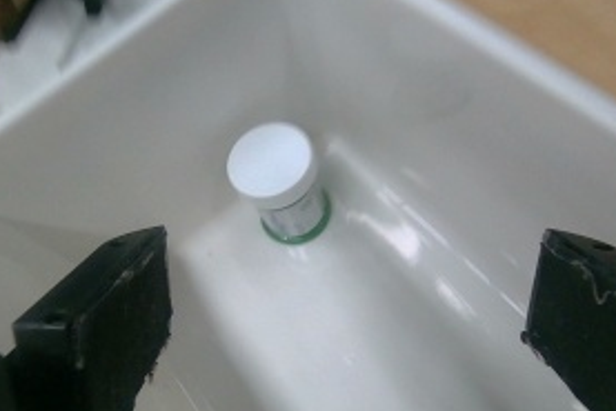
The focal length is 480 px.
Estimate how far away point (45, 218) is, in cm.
21.4
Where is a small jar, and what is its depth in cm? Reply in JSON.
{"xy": [272, 163], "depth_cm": 22.1}
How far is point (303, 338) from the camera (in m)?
0.243
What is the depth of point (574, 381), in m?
0.084
